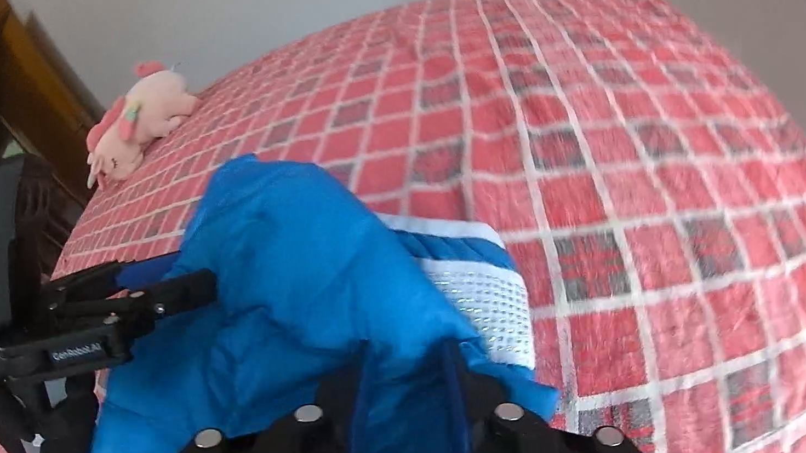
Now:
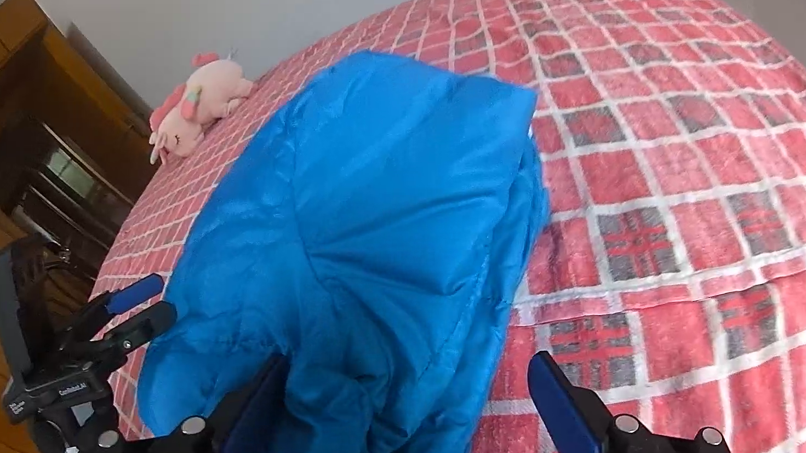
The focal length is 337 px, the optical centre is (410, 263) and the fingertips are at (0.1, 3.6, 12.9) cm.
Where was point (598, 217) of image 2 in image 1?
[579, 414]
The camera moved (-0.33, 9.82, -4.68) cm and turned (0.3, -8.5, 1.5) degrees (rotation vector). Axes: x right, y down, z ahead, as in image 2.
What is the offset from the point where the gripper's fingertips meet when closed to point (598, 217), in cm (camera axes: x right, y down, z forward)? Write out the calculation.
Same point in image 1: (579, 414)
Lens distortion: too large to triangulate
Depth by eye ≈ 17.1 cm
Right of the camera ≈ 10.8 cm
Down from the camera ≈ -2.7 cm
From the fingertips = (right, down, depth) - fingertips = (10.8, -2.7, 17.1) - (0.1, 3.6, 12.9) = (10.7, -6.3, 4.2) cm
If I closed now, would that point be between the fingertips? no
